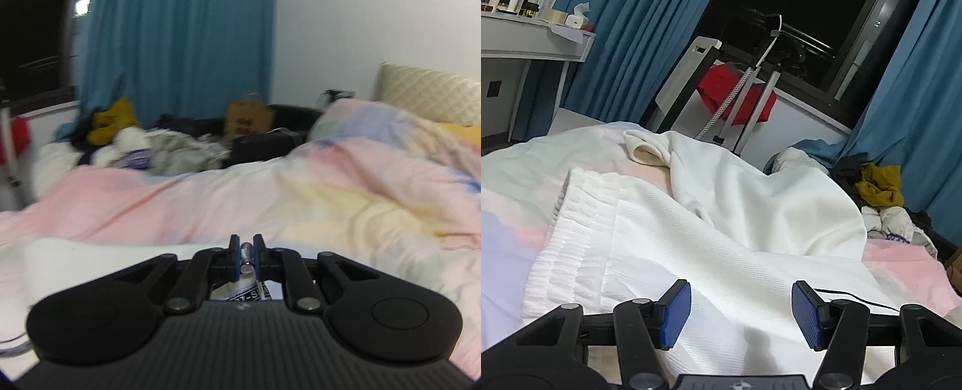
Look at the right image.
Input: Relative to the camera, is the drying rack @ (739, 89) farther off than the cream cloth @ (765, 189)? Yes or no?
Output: yes
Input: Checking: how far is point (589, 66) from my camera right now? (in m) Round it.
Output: 1.70 metres
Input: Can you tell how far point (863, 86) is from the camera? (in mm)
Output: 1753 millimetres
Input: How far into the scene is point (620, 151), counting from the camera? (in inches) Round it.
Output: 21 inches
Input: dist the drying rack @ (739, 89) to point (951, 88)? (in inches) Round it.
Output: 47 inches
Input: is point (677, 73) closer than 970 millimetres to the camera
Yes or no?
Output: no
